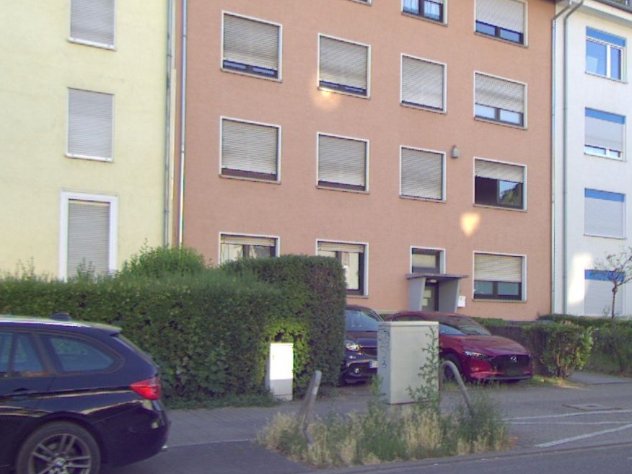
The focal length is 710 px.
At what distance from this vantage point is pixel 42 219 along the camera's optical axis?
17.1 metres

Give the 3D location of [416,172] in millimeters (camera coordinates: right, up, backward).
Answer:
(3191, 1941, -22537)

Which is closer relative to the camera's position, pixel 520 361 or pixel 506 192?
pixel 520 361

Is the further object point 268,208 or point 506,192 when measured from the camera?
point 506,192

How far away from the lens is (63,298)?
10.1 meters

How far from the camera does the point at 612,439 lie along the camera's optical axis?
8.18 m

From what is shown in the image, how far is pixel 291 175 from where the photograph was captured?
20.3 meters

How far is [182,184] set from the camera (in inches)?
737

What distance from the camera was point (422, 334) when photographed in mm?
8999

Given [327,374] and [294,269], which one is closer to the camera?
[294,269]

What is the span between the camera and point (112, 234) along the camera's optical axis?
1782 cm

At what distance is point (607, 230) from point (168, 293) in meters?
20.4

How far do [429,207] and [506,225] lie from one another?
10.6 feet

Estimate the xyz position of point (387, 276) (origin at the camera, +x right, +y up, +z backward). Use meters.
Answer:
(2.17, -1.16, -21.55)

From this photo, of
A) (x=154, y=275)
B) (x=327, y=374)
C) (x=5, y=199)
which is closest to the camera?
(x=154, y=275)

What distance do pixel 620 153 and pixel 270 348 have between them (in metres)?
20.6

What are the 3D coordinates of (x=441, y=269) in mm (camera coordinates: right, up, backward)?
(3799, -945, -21397)

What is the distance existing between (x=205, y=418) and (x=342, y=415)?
1850 millimetres

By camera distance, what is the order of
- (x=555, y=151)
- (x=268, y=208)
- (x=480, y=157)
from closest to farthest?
(x=268, y=208)
(x=480, y=157)
(x=555, y=151)

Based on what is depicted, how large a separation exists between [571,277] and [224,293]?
1781 cm

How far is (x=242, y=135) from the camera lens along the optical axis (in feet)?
65.0

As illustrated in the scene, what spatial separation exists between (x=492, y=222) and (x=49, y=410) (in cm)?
1964

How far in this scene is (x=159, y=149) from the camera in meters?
18.5
